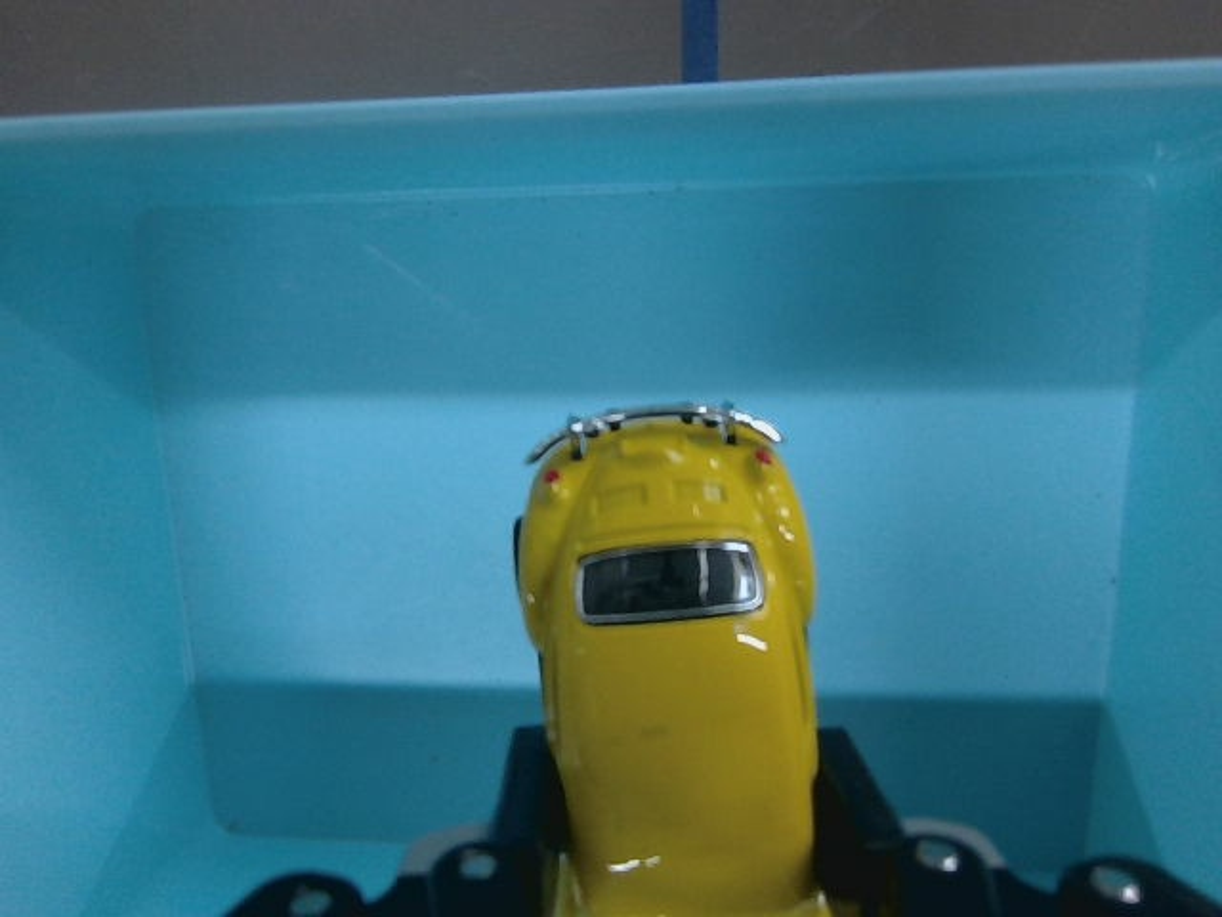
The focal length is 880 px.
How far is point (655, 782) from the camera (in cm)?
12.9
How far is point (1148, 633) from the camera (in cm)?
25.2
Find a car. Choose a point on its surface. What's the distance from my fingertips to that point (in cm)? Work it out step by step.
Where the fingertips would meet: pixel (682, 784), depth ≈ 16.0 cm
Car: pixel (663, 564), depth ≈ 12.9 cm
Forward = object depth - fingertip depth = 12.9 - 16.0 = -3.1 cm
Right of the fingertips ≈ -0.5 cm
Down from the fingertips ≈ -4.4 cm
Straight-line distance = √(forward² + right² + down²) = √((-3.1)² + (-0.5)² + (-4.4)²) = 5.4 cm
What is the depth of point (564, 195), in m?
0.26
